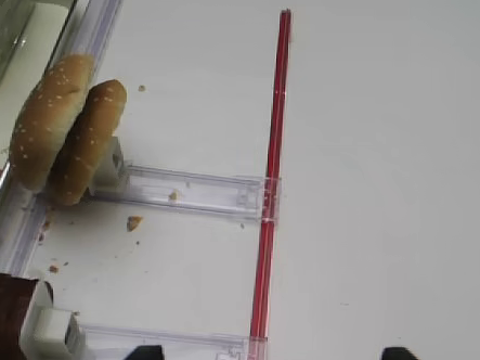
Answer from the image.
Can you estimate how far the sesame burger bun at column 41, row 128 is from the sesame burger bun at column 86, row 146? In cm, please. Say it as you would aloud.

Three centimetres.

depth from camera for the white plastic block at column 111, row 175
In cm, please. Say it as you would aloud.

Thirty-seven centimetres.

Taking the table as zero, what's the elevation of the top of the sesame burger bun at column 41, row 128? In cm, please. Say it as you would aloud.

Ten centimetres.

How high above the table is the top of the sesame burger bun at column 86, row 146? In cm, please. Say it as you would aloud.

Eight centimetres.

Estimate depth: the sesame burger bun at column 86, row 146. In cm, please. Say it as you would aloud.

Thirty-two centimetres.

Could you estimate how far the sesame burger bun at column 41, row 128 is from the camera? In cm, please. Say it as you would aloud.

Thirty centimetres.

